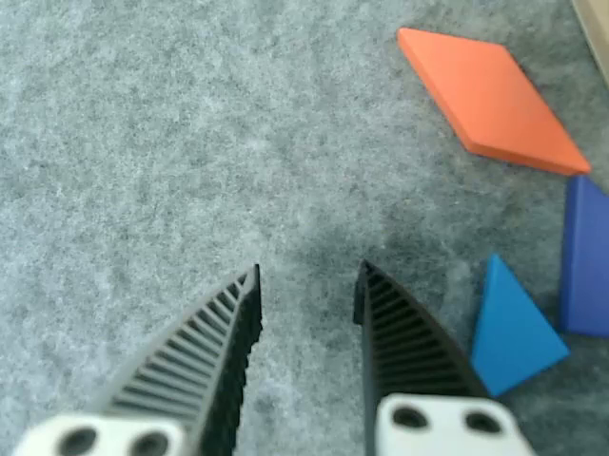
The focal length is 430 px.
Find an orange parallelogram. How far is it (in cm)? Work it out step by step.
Position in the image: (498, 114)
Endpoints: (455, 129), (525, 77)
Size in the image = √((525 − 455)² + (129 − 77)²) = 87 px
True size ≈ 2.6 cm
Distance = focal length × true size ÷ size in the image = 430 × 2.6 ÷ 87 = 12.9 cm
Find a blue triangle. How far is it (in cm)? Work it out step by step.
Position in the image: (517, 344)
Endpoints: (474, 345), (533, 302)
Size in the image = √((533 − 474)² + (345 − 302)²) = 73 px
True size ≈ 2.1 cm
Distance = focal length × true size ÷ size in the image = 430 × 2.1 ÷ 73 = 12.4 cm
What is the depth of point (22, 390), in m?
0.17
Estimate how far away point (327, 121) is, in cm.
15.8
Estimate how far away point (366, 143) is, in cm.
15.3
